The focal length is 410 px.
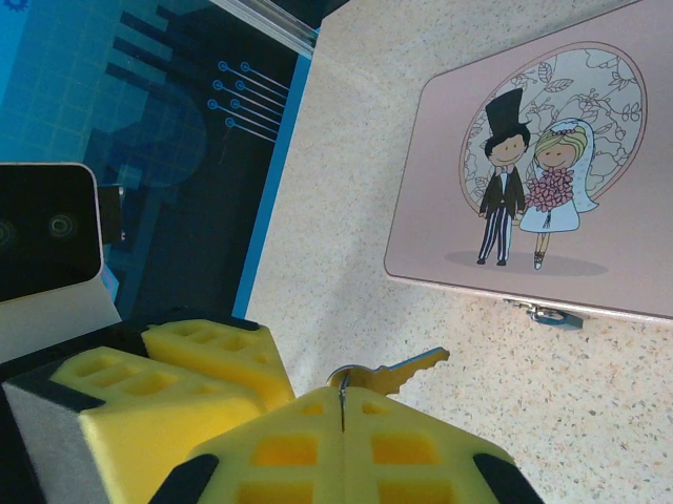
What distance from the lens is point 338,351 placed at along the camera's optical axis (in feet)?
1.636

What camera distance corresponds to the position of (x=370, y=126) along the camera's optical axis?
0.556 meters

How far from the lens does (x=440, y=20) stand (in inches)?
19.35

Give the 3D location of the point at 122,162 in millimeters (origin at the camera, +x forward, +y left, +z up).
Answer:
(667, 352, 154)

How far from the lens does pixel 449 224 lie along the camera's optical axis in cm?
29.8

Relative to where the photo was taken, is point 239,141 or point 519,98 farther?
point 239,141

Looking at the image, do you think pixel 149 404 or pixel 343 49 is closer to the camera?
pixel 149 404

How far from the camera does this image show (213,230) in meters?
0.765

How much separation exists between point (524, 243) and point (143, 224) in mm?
629

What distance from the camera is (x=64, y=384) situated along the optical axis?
0.102 metres

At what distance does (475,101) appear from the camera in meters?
0.304

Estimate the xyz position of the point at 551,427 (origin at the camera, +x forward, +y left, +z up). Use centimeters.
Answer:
(29.1, -15.2, -12.3)

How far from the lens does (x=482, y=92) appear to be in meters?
0.302

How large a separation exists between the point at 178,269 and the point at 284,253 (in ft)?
0.698

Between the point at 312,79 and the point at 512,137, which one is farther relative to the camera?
the point at 312,79

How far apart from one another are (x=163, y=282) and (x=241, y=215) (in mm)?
188

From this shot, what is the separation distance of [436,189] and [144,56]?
598 millimetres
